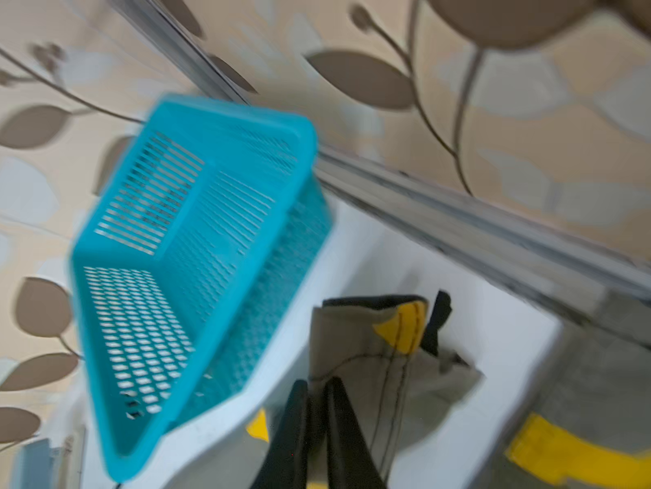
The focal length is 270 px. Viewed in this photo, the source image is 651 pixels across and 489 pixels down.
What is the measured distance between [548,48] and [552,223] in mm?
147

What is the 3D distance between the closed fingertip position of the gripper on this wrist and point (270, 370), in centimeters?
18.1

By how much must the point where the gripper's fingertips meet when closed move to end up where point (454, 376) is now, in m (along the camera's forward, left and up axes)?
(0.084, -0.086, -0.030)

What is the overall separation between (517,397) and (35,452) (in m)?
0.54

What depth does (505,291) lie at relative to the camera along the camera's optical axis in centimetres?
18.9

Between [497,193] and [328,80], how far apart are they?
175mm

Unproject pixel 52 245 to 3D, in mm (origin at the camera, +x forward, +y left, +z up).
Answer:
(389, 408, -2)

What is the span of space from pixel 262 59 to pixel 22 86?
0.29 meters

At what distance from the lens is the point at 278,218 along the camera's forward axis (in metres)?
0.17

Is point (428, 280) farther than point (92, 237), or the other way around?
point (92, 237)

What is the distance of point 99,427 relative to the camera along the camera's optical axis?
19.7 centimetres

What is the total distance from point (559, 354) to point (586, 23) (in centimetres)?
15.4

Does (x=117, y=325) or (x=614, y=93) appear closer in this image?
(x=614, y=93)

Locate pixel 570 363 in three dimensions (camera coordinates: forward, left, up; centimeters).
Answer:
(16.2, -13.7, -6.3)

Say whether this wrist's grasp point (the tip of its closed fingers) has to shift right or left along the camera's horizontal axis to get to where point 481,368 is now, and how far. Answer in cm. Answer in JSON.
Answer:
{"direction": "right", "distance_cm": 10.5}

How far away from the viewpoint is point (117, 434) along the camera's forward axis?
19.0 cm

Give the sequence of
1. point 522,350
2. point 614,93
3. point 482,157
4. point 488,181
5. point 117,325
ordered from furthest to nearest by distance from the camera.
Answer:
point 117,325, point 488,181, point 482,157, point 522,350, point 614,93

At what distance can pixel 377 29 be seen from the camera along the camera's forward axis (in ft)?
0.55

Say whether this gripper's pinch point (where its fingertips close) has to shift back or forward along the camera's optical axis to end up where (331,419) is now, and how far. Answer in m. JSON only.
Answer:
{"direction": "back", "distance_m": 0.018}

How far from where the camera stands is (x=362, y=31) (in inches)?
6.90

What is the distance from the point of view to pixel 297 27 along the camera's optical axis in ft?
0.69

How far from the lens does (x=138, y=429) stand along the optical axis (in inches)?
7.89

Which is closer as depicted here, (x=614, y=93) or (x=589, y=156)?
(x=614, y=93)

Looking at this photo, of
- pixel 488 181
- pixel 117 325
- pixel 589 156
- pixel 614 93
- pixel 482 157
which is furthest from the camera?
pixel 117 325

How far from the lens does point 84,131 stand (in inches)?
14.23

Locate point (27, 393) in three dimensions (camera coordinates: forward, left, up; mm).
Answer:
(444, 506, -234)

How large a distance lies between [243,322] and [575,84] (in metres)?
0.23
